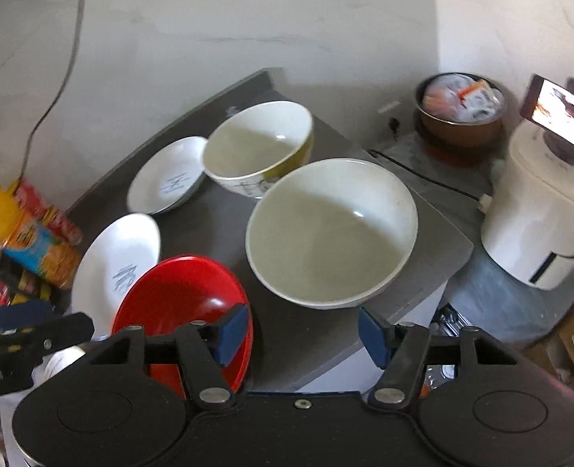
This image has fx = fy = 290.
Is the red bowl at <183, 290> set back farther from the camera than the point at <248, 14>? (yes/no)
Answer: no
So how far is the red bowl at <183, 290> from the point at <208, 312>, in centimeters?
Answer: Just about 3.6 centimeters.
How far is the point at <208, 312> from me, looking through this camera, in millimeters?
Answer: It's about 304 millimeters away.
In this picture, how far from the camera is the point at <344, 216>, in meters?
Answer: I'd say 0.312 meters.
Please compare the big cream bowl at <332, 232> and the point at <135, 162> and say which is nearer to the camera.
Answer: It's the big cream bowl at <332, 232>.
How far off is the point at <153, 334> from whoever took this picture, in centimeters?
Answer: 29.2 centimeters from the camera.
